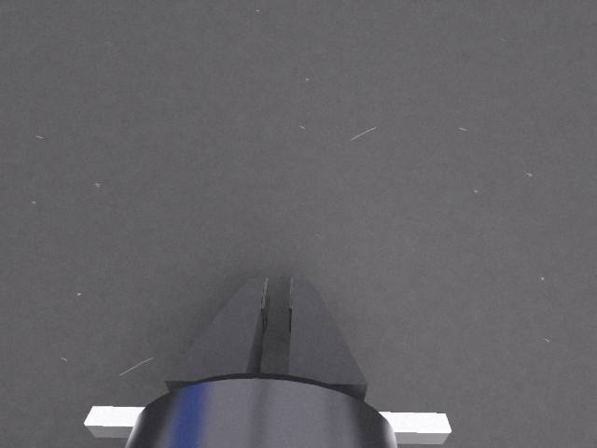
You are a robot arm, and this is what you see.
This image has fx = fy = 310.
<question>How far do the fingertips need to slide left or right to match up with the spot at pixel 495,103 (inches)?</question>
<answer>That's 5.2 in to the right.</answer>
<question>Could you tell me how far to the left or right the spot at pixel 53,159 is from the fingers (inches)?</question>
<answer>5.3 in to the left.</answer>
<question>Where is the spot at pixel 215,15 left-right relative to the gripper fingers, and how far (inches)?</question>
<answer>1.9 in to the left, roughly.</answer>
